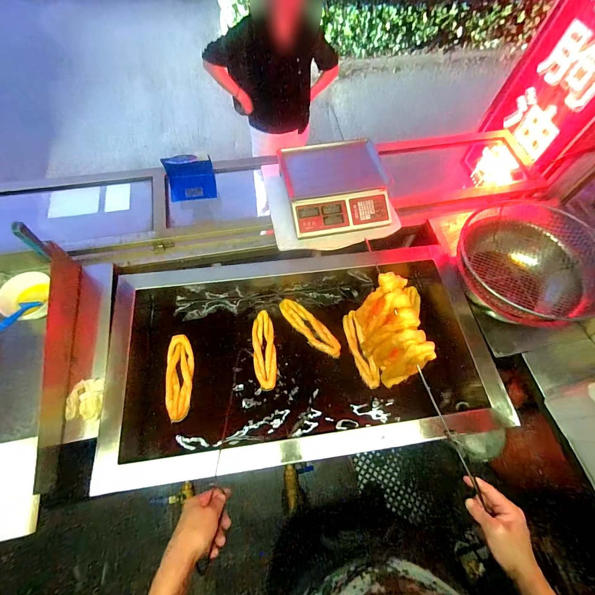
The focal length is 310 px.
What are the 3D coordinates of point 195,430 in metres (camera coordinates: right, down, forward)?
(-0.268, 0.348, 0.813)

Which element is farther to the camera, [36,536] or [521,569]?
[36,536]

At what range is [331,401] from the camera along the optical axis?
86.1cm

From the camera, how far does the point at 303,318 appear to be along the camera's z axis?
935mm

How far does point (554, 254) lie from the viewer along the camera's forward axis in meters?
0.851

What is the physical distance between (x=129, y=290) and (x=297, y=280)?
1.593ft

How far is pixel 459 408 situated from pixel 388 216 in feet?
1.936

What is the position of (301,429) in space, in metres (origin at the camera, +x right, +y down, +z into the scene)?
(0.009, 0.349, 0.820)

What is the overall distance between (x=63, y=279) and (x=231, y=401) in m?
0.537

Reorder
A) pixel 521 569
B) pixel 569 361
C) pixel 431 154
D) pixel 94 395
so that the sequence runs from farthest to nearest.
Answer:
pixel 431 154
pixel 569 361
pixel 94 395
pixel 521 569

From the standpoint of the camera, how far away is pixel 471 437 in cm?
119.2

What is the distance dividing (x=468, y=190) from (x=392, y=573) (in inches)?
60.14

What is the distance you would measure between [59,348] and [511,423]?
3.575 ft

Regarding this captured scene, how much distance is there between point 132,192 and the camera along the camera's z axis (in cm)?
103.7

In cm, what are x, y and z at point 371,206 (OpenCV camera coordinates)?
(22.9, -27.8, 95.2)

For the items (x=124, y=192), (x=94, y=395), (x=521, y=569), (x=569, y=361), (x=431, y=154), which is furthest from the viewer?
(x=431, y=154)

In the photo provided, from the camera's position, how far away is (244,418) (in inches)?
32.78

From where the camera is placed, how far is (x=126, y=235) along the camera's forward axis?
958 mm

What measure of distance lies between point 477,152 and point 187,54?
4.957 feet

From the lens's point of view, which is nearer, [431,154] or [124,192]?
[124,192]

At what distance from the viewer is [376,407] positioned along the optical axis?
861 millimetres

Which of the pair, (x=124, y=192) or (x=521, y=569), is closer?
(x=521, y=569)

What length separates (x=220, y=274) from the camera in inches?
41.37
